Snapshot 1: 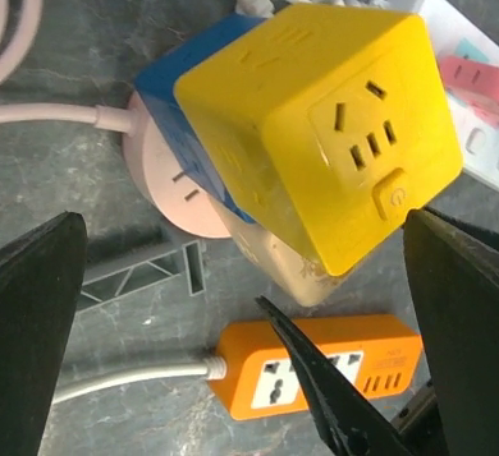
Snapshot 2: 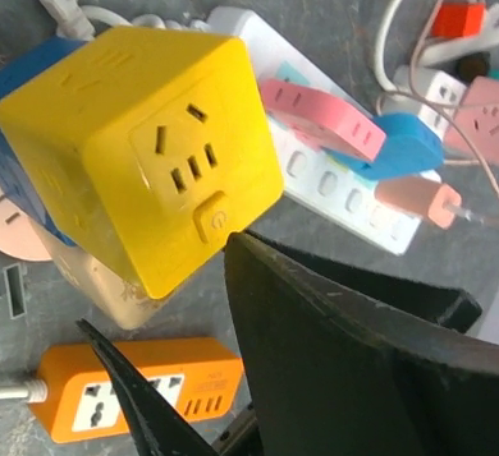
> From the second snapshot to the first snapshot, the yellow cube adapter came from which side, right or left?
left
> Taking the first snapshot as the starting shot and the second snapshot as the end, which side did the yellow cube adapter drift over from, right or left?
right
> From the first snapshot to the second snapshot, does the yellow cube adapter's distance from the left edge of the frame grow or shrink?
shrink
